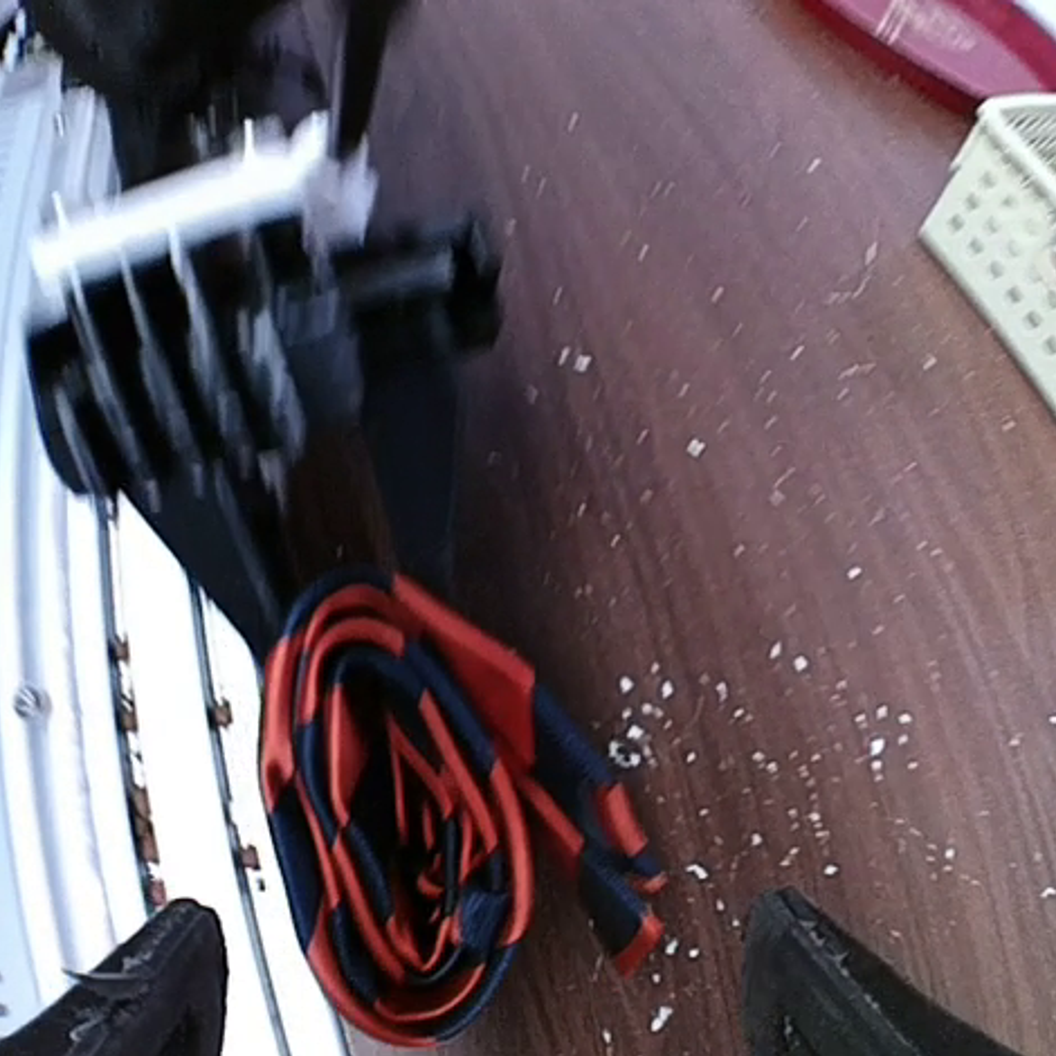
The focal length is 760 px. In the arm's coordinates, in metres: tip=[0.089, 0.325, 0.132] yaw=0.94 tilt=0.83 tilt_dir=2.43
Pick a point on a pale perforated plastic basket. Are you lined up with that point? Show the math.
Pale perforated plastic basket: pixel (1030, 156)
Going straight down, the gripper lands at: (466, 919)
Offset right in the image ≈ 0.234 m
Offset up in the image ≈ 0.245 m
Image right, in the arm's axes = (cos(yaw), sin(yaw)) = (cos(0.94), sin(0.94)) = (0.590, 0.808)
Image up, in the arm's axes = (-sin(yaw), cos(yaw)) = (-0.808, 0.590)
Move = offset right × image right + offset up × image up = 0.234 × (0.590, 0.808) + 0.245 × (-0.808, 0.590) = (-0.060, 0.334) m
New position = tip + move = (0.089, 0.325) + (-0.060, 0.334) = (0.029, 0.659) m
Distance to move = √((-0.060)² + 0.334²) = 0.339 m
Lined up (within 0.02 m)? 0.339 ≥ 0.02, so no
